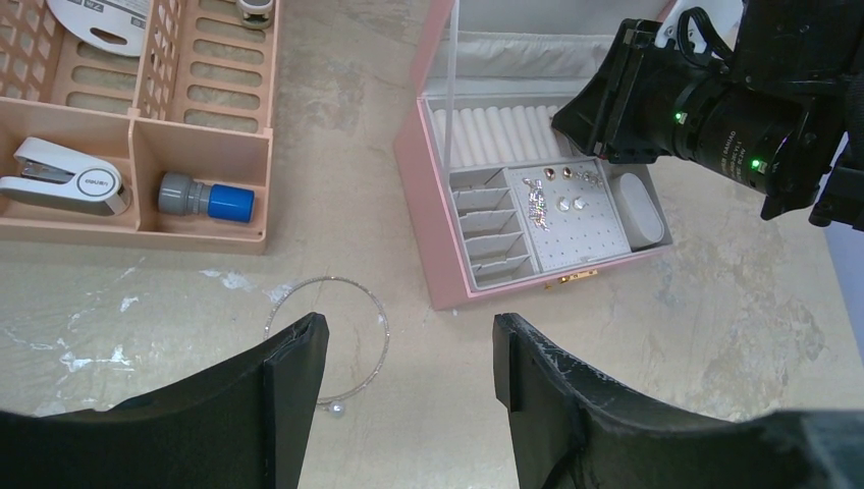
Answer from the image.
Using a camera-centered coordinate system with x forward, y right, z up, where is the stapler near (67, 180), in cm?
[28.3, -24.2, 4.4]
